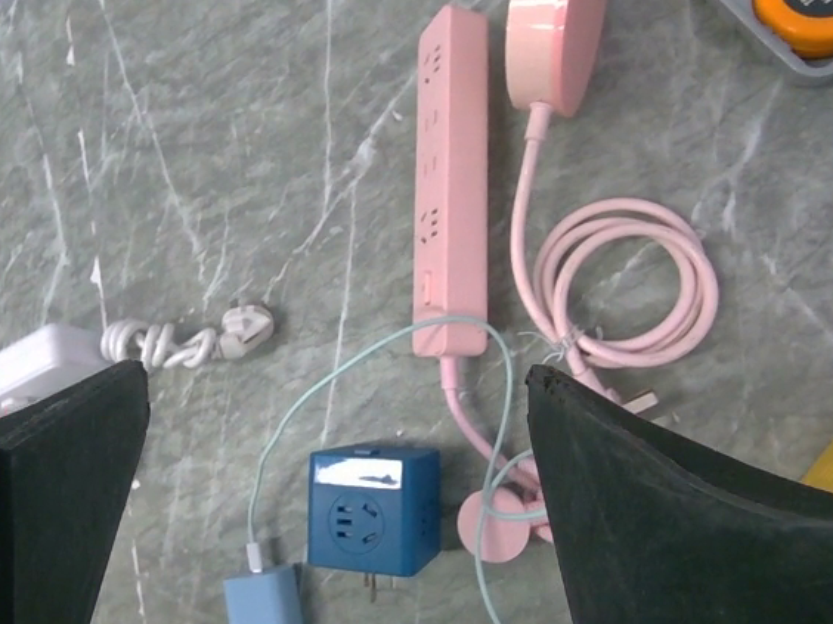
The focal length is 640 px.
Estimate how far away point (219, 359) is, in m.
0.445
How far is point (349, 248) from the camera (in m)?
0.420
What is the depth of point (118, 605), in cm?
44.8
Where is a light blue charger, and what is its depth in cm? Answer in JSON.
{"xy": [262, 612], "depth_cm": 37.8}
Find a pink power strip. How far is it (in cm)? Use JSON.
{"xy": [451, 165], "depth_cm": 35.1}
